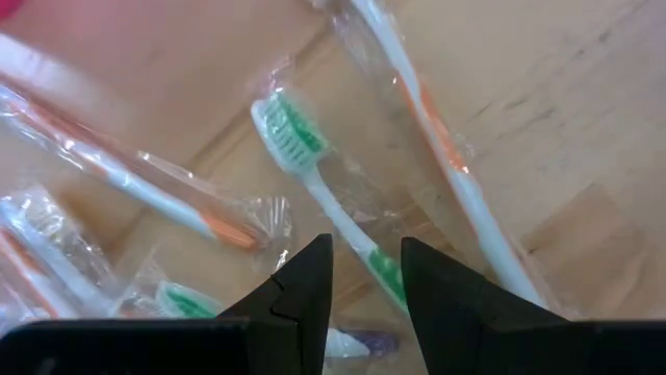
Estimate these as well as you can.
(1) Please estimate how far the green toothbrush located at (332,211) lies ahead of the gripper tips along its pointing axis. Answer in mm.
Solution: 15 mm
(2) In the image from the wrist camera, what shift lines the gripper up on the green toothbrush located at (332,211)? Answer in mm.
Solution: left by 11 mm and up by 6 mm
